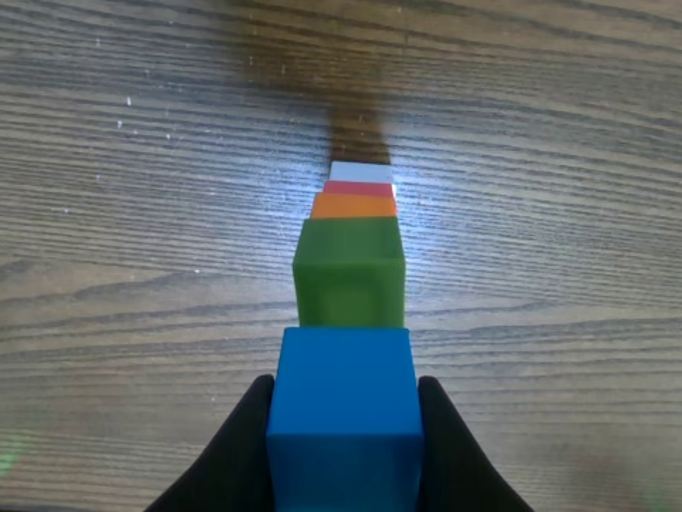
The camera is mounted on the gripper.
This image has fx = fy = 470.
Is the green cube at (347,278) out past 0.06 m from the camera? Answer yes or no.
yes

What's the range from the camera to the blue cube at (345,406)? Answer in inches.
3.2 in

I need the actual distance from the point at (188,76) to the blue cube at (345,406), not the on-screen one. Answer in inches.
6.2 in

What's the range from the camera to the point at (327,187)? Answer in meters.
0.170 m

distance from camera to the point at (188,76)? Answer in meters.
0.186 m

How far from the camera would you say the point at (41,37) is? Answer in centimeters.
18.1 cm

